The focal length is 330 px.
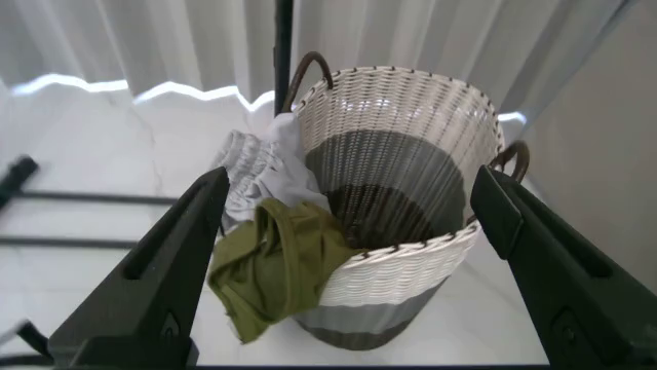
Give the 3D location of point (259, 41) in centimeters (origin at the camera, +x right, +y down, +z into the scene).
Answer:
(-22.6, -48.8, 111.7)

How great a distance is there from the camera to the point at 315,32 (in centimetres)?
111.5

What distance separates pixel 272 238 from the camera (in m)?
0.297

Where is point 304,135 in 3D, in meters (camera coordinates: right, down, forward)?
(-0.037, -0.087, 0.571)

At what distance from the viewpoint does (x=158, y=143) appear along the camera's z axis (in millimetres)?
1068

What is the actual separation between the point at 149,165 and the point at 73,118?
371 millimetres

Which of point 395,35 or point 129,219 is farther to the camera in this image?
point 395,35

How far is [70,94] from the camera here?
1.186 metres

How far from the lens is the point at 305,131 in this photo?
22.14 inches

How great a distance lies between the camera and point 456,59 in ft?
3.879

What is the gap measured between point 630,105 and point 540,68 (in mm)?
426

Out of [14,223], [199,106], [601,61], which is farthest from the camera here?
[199,106]

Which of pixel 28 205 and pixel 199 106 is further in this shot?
pixel 199 106

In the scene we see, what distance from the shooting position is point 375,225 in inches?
35.01

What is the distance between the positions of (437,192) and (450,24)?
0.672 meters

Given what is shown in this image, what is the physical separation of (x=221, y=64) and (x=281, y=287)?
1105mm

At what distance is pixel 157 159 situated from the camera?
102.1 cm

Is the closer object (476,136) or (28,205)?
(476,136)

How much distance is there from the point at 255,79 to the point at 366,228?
2.280 feet

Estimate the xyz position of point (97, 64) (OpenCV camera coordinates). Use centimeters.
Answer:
(-81.9, -43.6, 117.1)

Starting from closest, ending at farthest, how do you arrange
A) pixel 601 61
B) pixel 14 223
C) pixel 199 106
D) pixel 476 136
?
1. pixel 476 136
2. pixel 14 223
3. pixel 601 61
4. pixel 199 106

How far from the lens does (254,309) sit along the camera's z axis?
305 mm

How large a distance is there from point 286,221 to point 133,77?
1179 mm
